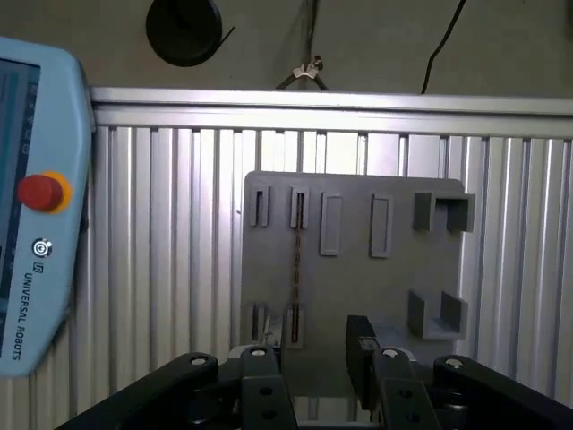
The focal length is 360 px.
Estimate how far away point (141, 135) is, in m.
0.333
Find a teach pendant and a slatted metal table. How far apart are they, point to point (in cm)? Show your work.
Teach pendant: pixel (37, 225), depth ≈ 30.4 cm
Slatted metal table: pixel (161, 225), depth ≈ 33.9 cm
Gap in the image plane ≈ 9.6 cm
Depth gap = 33.9 - 30.4 = 3.5 cm
Straight-line distance = sqrt(gap in the image plane^2 + depth gap^2) = sqrt(9.6^2 + 3.5^2) = 10.2 cm
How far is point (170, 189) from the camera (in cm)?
33.7
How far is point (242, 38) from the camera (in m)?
1.117
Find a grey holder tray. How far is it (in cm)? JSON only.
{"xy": [357, 286], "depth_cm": 33.6}
